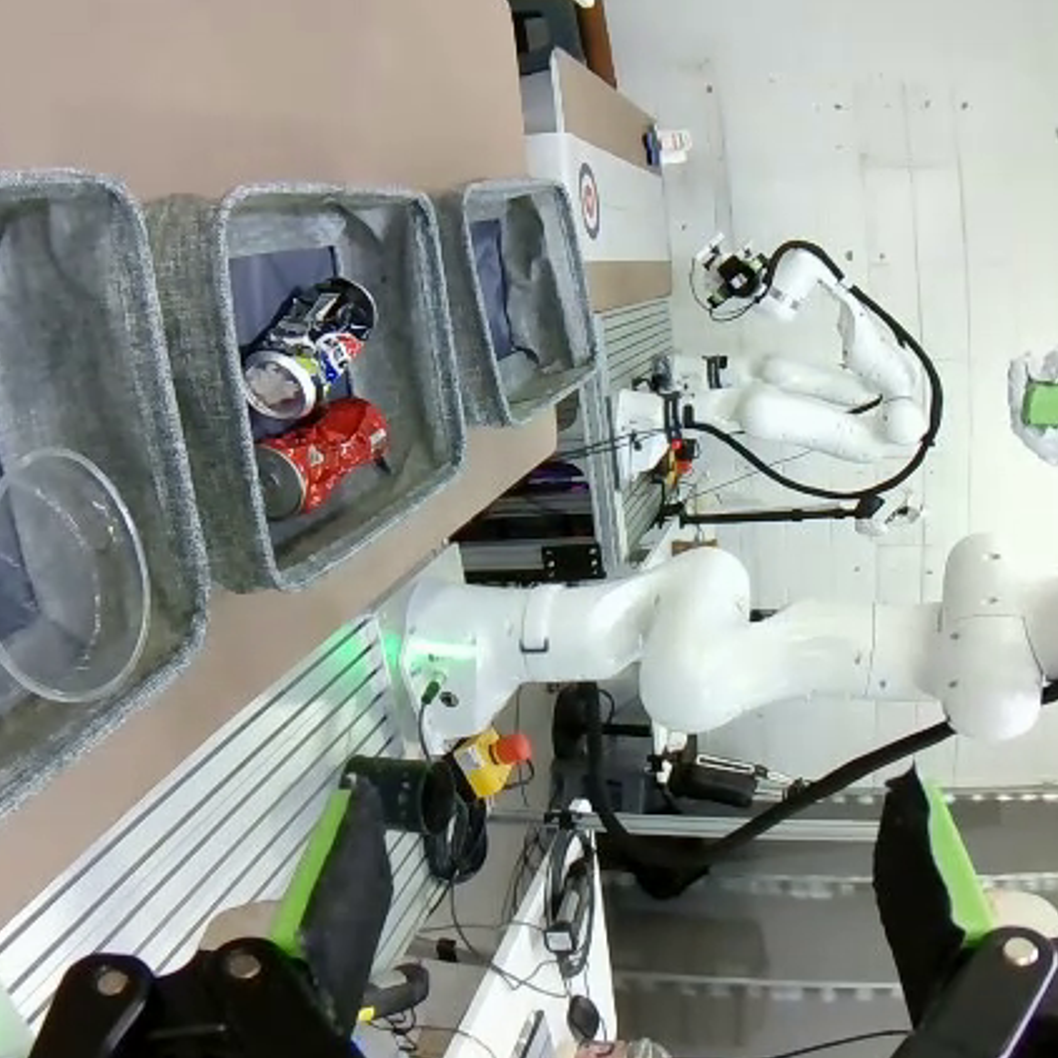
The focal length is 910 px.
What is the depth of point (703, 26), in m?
3.369
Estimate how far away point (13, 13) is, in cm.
33.0
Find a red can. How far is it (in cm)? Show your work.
Location: (312, 455)
Edges: (303, 426), (336, 485)
Apparent size = √((336 - 303)² + (485 - 426)²) = 68 px
Actual size ≈ 4.5 cm
Distance = focal length · actual size / apparent size = 910 · 4.5 / 68 = 60.2 cm
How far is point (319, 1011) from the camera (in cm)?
8.9
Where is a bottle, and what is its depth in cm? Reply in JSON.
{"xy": [485, 760], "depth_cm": 113.0}
